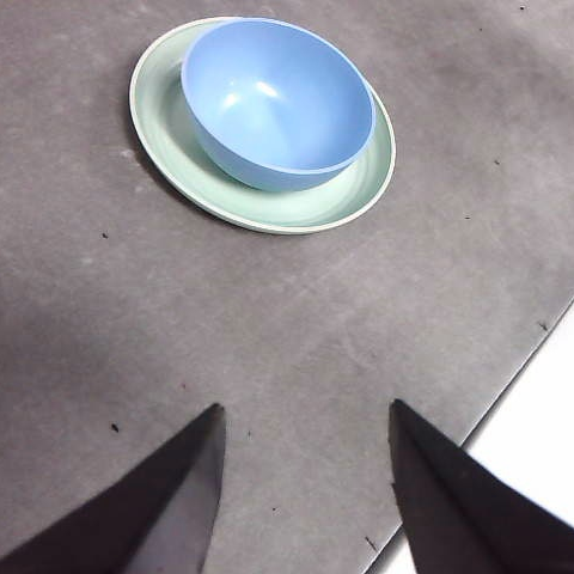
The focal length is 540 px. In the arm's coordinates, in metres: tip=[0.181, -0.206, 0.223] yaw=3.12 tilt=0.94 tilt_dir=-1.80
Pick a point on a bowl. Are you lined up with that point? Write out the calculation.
Bowl: at (276, 103)
Spot straight below the gripper: (211, 537)
Error right in the picture ≈ 0.023 m
Error up in the picture ≈ 0.316 m
Picture right, in the arm's axes = (cos(yaw), sin(yaw)) = (cos(3.12), sin(3.12)) = (-1.000, 0.022)
Picture up, in the arm's axes = (-sin(yaw), cos(yaw)) = (-0.022, -1.000)
Move = error right × picture right + error up × picture up = 0.023 × (-1.000, 0.022) + 0.316 × (-0.022, -1.000) = (-0.030, -0.315) m
Target = tip + move = (0.181, -0.206) + (-0.030, -0.315) = (0.151, -0.521) m
Length of the move = √((-0.030)² + (-0.315)²) = 0.316 m
Lined up (within 0.02 m)? 0.316 ≥ 0.02, so no
